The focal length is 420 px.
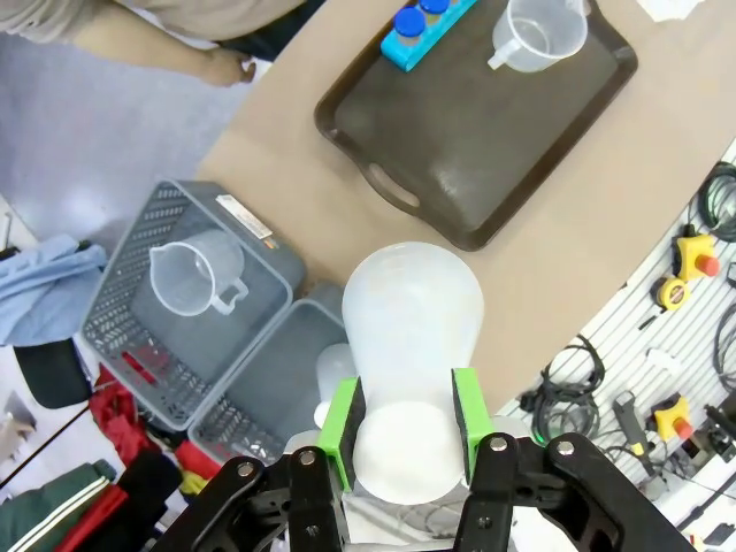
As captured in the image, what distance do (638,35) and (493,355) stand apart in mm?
546

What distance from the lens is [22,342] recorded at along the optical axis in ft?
3.533

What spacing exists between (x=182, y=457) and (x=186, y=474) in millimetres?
79

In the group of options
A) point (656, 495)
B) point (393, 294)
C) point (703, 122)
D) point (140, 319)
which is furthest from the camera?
point (656, 495)

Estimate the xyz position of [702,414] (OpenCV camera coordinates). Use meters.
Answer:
(0.810, 0.323, 0.756)

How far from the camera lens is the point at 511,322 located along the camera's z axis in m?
0.594

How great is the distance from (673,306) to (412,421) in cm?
77.9

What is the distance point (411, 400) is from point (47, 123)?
86.25 inches

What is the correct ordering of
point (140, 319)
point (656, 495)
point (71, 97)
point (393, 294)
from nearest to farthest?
1. point (393, 294)
2. point (140, 319)
3. point (656, 495)
4. point (71, 97)

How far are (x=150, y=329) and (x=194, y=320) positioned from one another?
9.6cm

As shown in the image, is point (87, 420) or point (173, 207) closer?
point (173, 207)

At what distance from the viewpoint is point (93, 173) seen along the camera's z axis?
1.505m

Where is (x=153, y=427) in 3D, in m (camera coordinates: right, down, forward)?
(-0.955, 0.635, 1.590)

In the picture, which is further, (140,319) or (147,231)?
(140,319)

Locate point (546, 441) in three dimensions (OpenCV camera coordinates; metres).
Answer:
(0.355, 0.320, 0.755)

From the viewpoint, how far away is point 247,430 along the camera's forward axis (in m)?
0.643

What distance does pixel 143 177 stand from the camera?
4.905 feet

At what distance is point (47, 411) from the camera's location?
6.262ft

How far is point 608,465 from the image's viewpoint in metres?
0.085

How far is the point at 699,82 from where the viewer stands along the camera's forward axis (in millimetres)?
452

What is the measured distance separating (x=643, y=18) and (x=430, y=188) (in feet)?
1.435

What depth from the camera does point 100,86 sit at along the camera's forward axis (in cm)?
139.6

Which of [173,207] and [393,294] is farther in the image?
[173,207]
